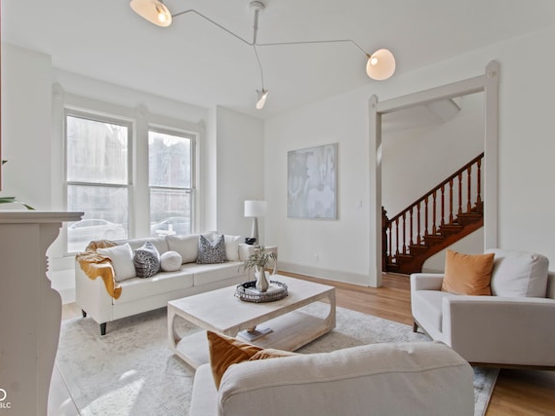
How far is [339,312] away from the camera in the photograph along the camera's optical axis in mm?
3255

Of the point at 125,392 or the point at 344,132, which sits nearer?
the point at 125,392

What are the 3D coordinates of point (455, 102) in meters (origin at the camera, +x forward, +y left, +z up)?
(5.35, -3.28, 1.95)

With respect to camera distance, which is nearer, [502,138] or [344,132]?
[502,138]

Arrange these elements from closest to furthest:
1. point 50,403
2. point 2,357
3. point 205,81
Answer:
point 2,357, point 50,403, point 205,81

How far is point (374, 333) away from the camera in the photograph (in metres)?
2.71

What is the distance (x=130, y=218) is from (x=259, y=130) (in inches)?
114

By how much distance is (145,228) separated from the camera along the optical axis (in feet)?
14.4

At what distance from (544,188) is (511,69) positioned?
133 centimetres

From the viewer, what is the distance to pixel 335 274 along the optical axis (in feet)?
15.3

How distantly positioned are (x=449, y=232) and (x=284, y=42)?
13.1ft

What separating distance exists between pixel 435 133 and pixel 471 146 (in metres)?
0.73

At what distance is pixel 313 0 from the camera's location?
2493 mm

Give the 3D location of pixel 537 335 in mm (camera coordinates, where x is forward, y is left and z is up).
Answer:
(1863, -1677, -822)

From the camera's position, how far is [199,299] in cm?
249

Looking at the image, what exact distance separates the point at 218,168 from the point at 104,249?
95.5 inches

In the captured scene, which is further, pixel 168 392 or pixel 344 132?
pixel 344 132

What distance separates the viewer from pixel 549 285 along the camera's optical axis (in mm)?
2055

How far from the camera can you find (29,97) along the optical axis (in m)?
3.26

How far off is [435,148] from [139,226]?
228 inches

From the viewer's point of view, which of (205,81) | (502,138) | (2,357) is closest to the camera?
(2,357)

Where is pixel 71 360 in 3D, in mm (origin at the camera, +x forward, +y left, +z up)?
(2273, 1612, -1199)

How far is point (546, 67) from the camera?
294 centimetres
